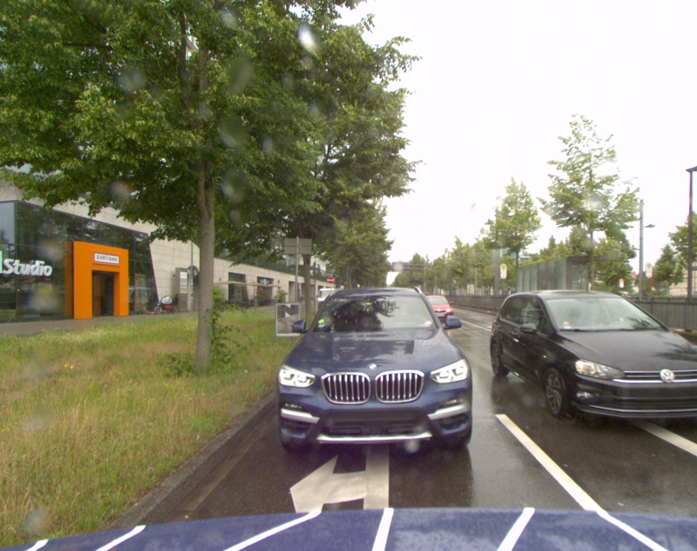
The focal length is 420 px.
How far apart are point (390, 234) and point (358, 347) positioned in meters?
33.4

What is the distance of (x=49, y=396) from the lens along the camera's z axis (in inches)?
245

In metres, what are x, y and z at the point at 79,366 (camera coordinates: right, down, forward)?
(-5.03, 1.75, 8.37)

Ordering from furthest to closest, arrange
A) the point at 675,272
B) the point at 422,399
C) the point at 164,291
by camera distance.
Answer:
the point at 675,272 → the point at 164,291 → the point at 422,399

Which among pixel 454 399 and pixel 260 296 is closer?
pixel 454 399

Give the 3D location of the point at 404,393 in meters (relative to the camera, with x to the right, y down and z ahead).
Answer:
(0.47, 0.96, 3.28)

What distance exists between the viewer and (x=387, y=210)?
123 feet

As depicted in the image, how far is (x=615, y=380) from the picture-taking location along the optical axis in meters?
4.67

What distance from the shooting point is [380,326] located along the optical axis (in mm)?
6764

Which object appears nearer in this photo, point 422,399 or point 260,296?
point 422,399

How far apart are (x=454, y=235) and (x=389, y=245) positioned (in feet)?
42.9

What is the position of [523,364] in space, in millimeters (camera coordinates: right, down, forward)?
(2575, 1292, 5735)

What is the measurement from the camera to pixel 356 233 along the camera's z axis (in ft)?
111

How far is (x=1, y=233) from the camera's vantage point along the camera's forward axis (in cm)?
6787

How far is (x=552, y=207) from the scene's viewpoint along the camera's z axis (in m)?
16.3

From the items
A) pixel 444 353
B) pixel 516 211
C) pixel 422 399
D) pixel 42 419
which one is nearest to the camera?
pixel 422 399

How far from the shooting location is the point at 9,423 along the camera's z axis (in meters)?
4.77

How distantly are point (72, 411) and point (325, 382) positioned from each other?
3.55 m

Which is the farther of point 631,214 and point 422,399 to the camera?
point 631,214

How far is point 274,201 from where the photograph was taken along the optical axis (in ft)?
31.4

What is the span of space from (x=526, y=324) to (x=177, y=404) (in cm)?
500

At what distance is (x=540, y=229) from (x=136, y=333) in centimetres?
2292

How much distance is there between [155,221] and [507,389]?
21.7 feet
